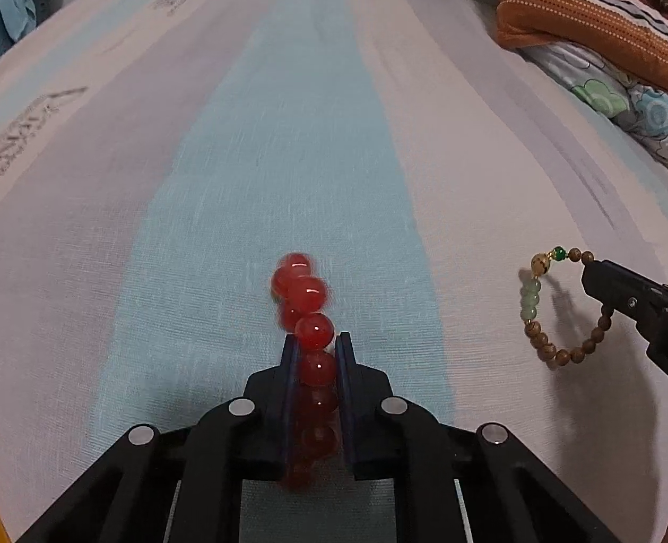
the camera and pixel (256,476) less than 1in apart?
no
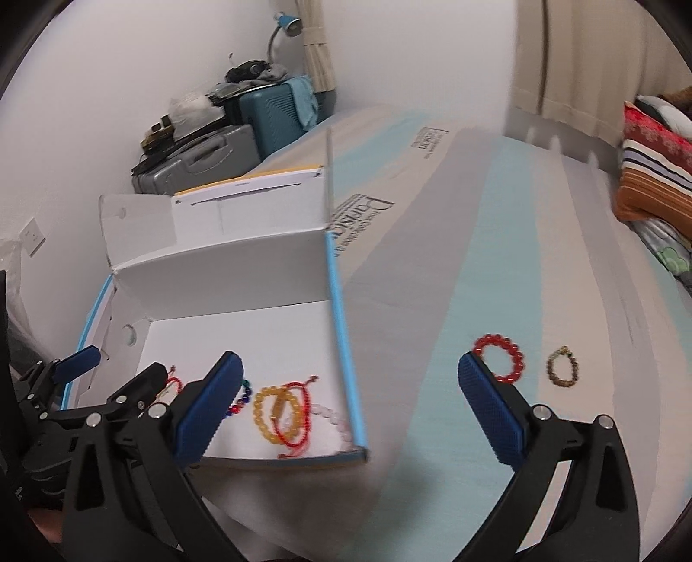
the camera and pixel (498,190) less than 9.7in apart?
no
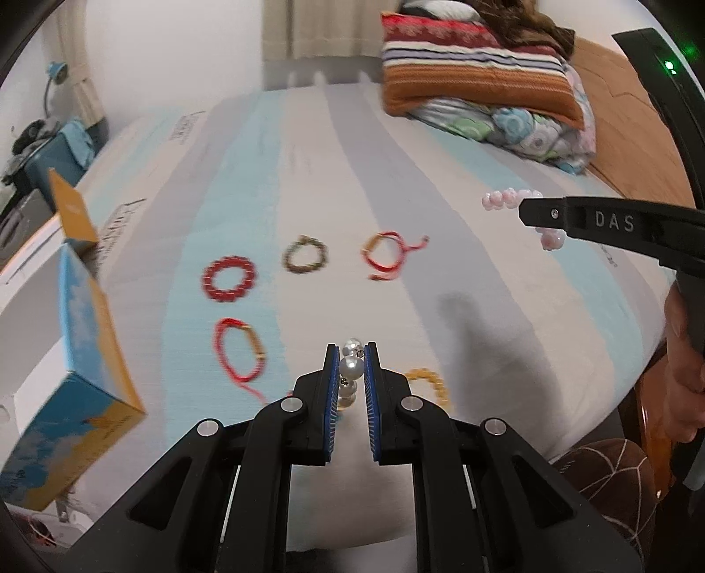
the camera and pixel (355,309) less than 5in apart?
no
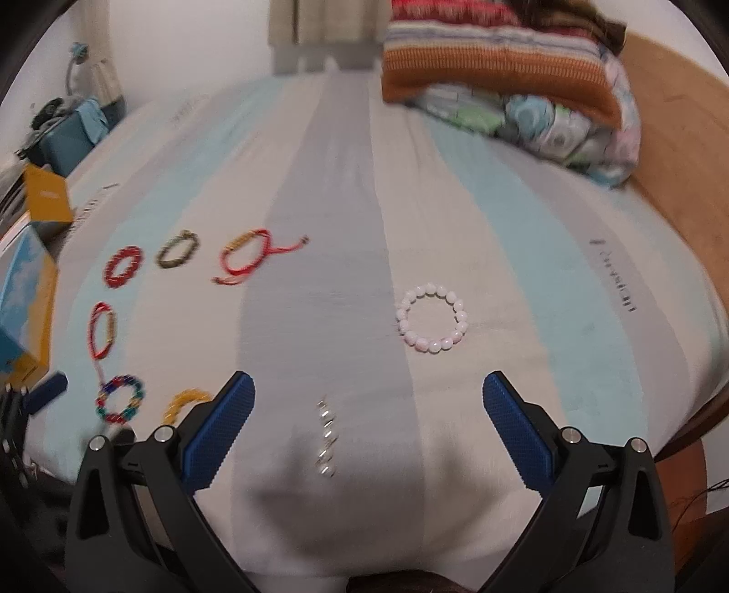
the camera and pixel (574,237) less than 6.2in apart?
no
